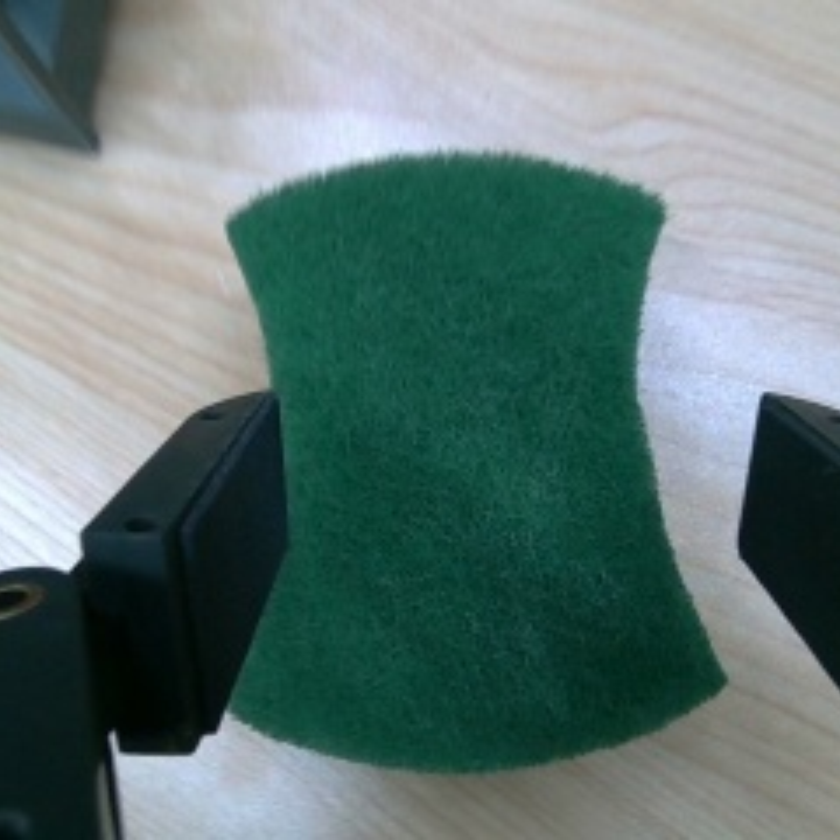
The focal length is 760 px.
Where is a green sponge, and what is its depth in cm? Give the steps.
Position in the image: (484, 638)
Endpoints: (471, 155), (480, 767)
Span in pixels = sqrt((480 - 471)^2 + (767 - 155)^2) = 612 px
Real span ≈ 10.2 cm
Depth = focal length * real span / span in pixels = 760 * 10.2 / 612 = 12.7 cm
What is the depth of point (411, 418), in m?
0.13
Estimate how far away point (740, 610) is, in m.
0.14
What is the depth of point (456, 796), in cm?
13.8
